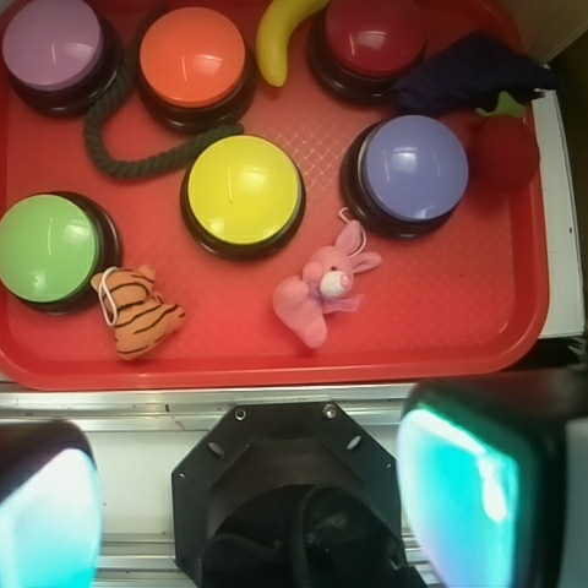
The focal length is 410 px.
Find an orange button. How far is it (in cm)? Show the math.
Pixel: (192, 60)
Opposite edges: (140, 58), (245, 58)
Span in the image = 245 − 140 = 105 px
Actual span ≈ 7.0 cm
Distance from the camera = focal length × actual span / span in the image = 410 × 7.0 / 105 = 27.3 cm
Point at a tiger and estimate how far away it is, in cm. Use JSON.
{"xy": [139, 315], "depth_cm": 25.4}
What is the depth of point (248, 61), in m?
0.273
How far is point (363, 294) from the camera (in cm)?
29.4
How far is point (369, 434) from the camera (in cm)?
27.3
